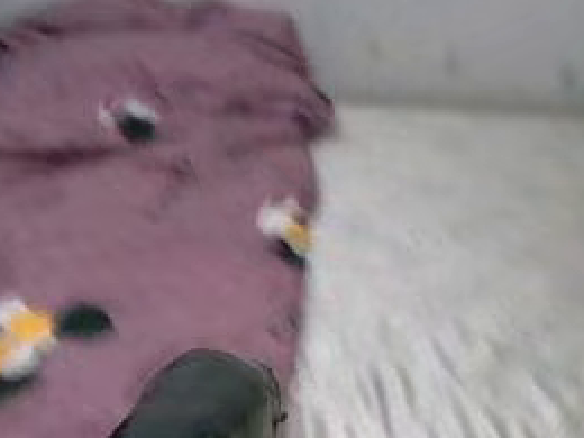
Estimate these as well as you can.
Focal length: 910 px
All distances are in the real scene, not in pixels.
the spot at pixel 12,151 ↔ the spot at pixel 439,270 distance	48.7 cm
camera proximity the spot at pixel 443,254 vs the spot at pixel 192,23	the spot at pixel 443,254
distance camera to the spot at pixel 304,205	102.8 cm
depth reading for the spot at pixel 461,342	81.5 cm
Distance (the spot at pixel 461,342, the spot at pixel 414,396)	9.7 cm
the spot at pixel 439,270 depth (from camera)	93.5 cm
